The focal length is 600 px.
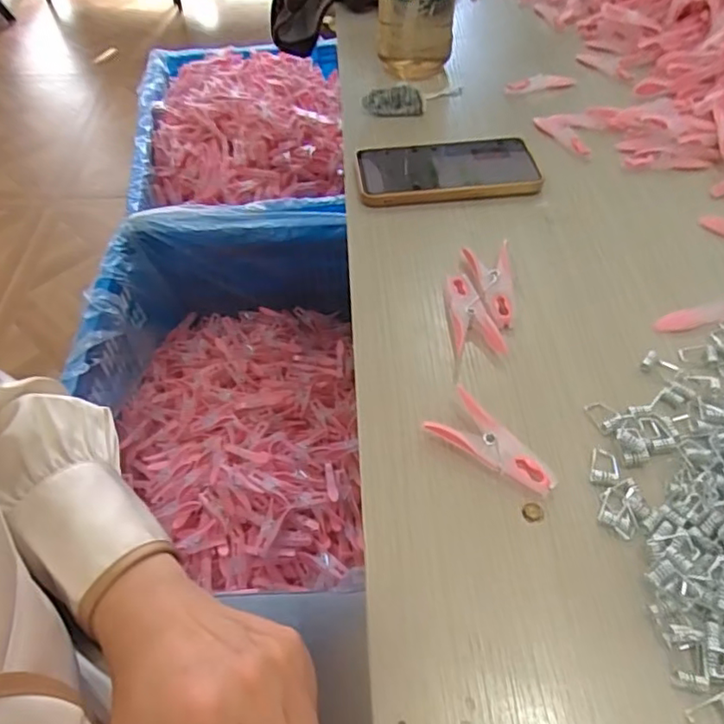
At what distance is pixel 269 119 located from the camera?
1.153 m

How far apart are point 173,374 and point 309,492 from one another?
1.153 ft

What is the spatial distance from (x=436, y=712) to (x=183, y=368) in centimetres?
84.2

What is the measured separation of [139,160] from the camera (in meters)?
1.132

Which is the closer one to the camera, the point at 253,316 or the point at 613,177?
the point at 613,177

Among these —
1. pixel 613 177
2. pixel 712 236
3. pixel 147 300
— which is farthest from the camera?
pixel 147 300

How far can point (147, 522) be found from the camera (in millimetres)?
332

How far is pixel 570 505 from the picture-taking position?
0.334 meters

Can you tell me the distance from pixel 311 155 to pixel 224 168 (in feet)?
0.547

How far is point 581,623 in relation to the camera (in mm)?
297

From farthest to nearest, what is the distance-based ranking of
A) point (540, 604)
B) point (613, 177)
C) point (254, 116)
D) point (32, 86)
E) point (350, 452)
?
point (32, 86) → point (254, 116) → point (350, 452) → point (613, 177) → point (540, 604)

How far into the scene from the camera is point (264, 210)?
102.3cm

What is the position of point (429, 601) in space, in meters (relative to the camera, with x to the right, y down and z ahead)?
(0.035, 0.123, 0.307)

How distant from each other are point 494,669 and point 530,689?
0.058 ft

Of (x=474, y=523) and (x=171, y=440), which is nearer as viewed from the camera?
(x=474, y=523)

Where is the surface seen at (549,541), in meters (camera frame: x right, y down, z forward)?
(0.101, 0.097, 0.324)

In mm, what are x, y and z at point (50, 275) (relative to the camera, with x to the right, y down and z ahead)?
(-750, -209, 1439)

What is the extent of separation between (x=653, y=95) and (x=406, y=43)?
0.843 ft

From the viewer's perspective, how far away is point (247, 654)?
259mm

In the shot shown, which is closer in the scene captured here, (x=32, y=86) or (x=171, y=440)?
(x=171, y=440)

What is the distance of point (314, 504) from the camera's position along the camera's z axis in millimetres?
837

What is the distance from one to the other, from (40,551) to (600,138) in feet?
1.820

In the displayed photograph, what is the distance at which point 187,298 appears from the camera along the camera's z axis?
112.6 centimetres
